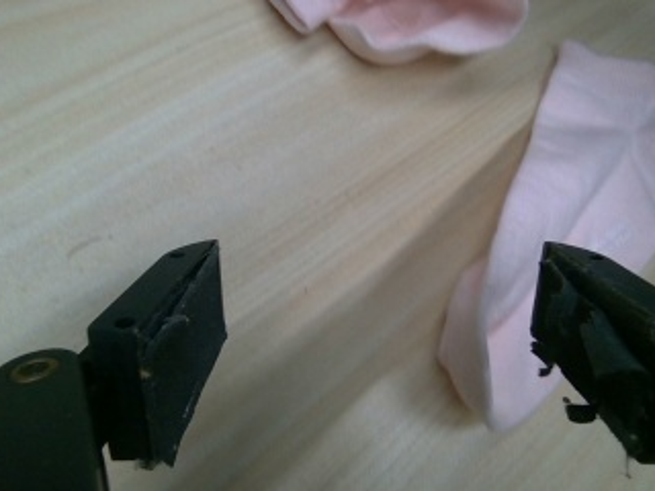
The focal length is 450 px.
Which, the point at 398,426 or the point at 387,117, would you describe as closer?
the point at 398,426

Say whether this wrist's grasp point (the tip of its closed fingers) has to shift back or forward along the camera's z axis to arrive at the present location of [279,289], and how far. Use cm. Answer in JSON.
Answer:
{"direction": "forward", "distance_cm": 2.0}

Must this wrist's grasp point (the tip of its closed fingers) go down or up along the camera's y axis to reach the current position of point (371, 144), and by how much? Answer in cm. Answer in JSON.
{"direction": "up", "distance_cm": 4.3}

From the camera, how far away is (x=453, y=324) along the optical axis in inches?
5.62

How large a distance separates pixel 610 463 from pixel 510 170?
0.352ft

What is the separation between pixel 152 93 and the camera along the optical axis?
14.1 centimetres

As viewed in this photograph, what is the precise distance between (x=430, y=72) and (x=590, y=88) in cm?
8.2

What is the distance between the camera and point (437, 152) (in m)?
0.163

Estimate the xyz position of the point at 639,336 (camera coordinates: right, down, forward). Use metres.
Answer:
(0.048, 0.014, 0.066)

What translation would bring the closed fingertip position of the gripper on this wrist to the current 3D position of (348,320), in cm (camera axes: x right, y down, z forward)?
(-0.7, 1.5, 2.2)

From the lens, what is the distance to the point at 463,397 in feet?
0.446

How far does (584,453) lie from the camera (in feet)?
0.464

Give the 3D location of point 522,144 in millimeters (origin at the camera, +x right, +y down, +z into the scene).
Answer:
(79, -41, 176)

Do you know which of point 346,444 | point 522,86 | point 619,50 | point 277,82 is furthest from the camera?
point 619,50

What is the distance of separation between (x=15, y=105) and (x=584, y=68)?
224 mm

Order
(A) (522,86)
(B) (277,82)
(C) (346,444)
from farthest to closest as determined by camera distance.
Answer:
(A) (522,86) → (B) (277,82) → (C) (346,444)

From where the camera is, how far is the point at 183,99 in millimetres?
144

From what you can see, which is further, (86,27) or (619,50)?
(619,50)

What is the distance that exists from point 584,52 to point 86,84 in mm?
210

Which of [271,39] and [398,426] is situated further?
[271,39]

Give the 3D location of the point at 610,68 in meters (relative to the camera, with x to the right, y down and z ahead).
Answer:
(0.135, -0.084, 0.206)

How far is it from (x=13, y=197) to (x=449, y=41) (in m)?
0.144

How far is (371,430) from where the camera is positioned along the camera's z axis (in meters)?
0.127

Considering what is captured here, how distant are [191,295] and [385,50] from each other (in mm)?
118

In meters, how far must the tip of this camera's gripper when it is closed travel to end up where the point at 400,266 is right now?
0.034

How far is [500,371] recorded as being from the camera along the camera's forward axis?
0.468ft

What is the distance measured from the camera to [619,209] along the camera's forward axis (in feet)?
0.587
